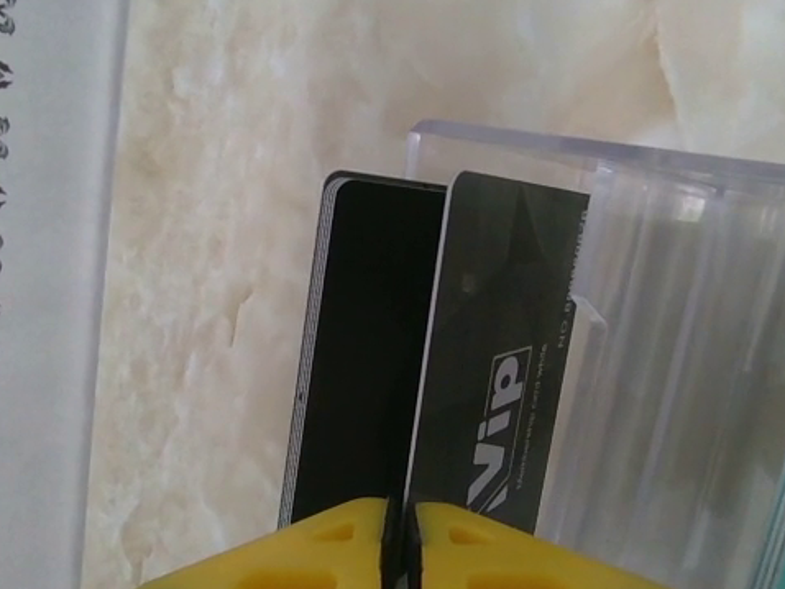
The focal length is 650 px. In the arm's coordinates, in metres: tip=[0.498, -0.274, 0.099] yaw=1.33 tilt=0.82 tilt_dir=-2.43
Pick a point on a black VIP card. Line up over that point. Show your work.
Black VIP card: pixel (500, 358)
Spot straight below the gripper: (505, 490)
Error right in the image ≈ 0.005 m
Error up in the image ≈ 0.025 m
Image right, in the arm's axes = (cos(yaw), sin(yaw)) = (cos(1.33), sin(1.33)) = (0.238, 0.971)
Image up, in the arm's axes = (-sin(yaw), cos(yaw)) = (-0.971, 0.238)
Move = error right × image right + error up × image up = 0.005 × (0.238, 0.971) + 0.025 × (-0.971, 0.238) = (-0.023, 0.011) m
Goal = tip + move = (0.498, -0.274) + (-0.023, 0.011) = (0.475, -0.263) m
Length of the move = √((-0.023)² + 0.011²) = 0.025 m
Lined up before moving (within 0.02 m)? 0.025 ≥ 0.02, so no
